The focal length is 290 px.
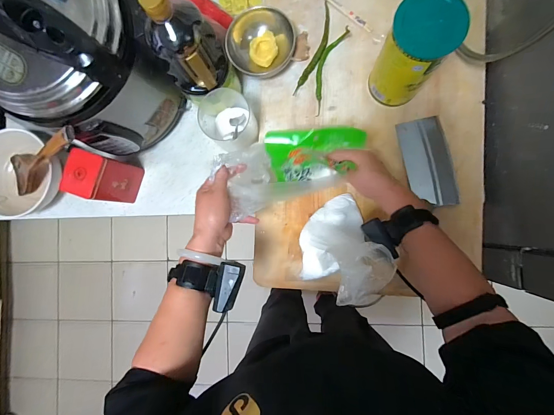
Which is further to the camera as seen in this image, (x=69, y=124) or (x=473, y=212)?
(x=473, y=212)

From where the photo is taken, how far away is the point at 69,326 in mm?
1545

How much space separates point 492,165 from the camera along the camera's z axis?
584mm

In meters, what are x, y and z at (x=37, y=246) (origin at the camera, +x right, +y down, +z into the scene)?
(-1.310, 0.212, 1.573)

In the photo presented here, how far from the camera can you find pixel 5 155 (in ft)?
2.208

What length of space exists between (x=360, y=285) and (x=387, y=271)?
45 millimetres

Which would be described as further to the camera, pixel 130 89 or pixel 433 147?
pixel 433 147

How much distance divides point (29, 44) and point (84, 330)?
63.64 inches

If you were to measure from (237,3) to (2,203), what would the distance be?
70.3cm

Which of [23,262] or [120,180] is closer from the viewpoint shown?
[120,180]

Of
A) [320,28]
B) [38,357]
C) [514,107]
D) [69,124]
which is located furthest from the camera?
[38,357]

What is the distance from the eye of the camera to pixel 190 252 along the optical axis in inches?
16.25

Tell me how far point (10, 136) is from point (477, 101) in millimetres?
1025

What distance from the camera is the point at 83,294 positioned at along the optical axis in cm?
155.0

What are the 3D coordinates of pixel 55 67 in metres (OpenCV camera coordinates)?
(-0.316, -0.200, 0.410)

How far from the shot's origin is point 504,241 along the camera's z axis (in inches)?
22.09

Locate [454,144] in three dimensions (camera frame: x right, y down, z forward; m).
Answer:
(0.351, -0.125, 0.567)

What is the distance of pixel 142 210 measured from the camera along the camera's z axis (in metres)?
0.672

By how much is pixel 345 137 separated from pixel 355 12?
0.351 m

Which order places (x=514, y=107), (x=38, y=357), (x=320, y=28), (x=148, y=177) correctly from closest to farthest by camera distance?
(x=514, y=107), (x=320, y=28), (x=148, y=177), (x=38, y=357)

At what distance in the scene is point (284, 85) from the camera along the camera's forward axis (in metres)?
0.606

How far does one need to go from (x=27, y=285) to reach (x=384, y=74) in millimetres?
1979

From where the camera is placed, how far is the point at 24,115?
0.461 metres
